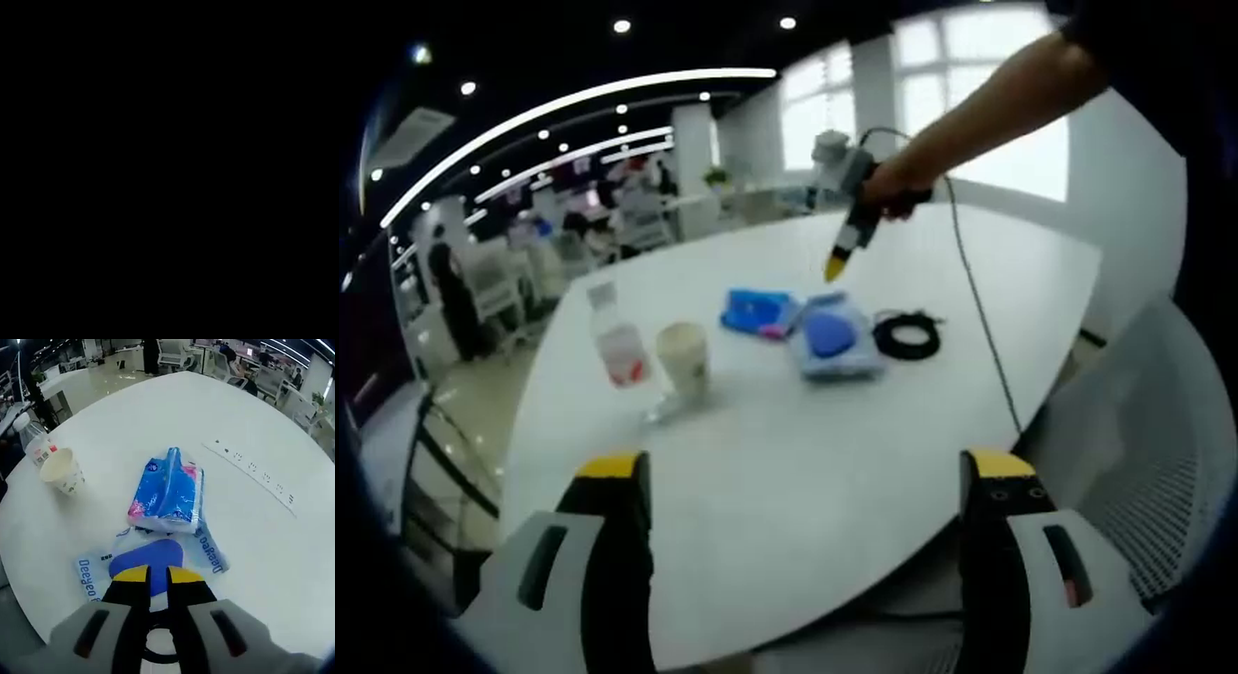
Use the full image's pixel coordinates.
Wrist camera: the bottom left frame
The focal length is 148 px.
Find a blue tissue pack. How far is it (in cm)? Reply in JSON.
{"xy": [168, 496], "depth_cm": 20.3}
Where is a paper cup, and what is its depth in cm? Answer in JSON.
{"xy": [60, 471], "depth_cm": 19.5}
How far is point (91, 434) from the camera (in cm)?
34.3
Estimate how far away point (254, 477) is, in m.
0.27
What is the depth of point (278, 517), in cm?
22.4
